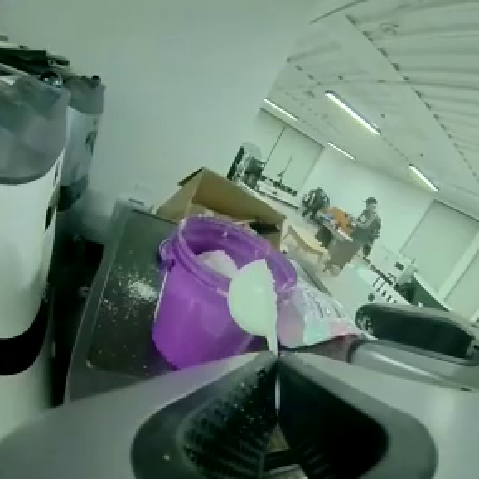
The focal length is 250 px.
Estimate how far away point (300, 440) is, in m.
0.083
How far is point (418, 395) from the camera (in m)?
0.062
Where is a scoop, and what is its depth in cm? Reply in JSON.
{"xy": [252, 292], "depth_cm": 14.3}
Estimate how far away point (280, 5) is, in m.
1.252
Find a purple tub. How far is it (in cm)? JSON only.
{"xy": [196, 330], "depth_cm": 26.7}
